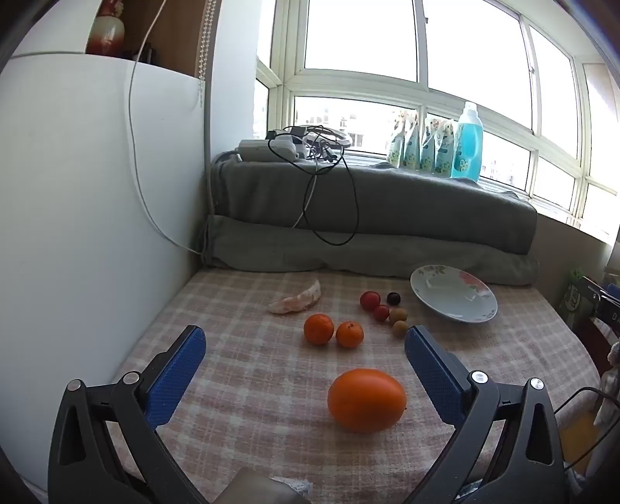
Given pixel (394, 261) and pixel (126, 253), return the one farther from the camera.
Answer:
Pixel (394, 261)
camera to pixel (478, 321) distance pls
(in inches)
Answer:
11.3 inches
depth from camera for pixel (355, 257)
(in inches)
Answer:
18.1 inches
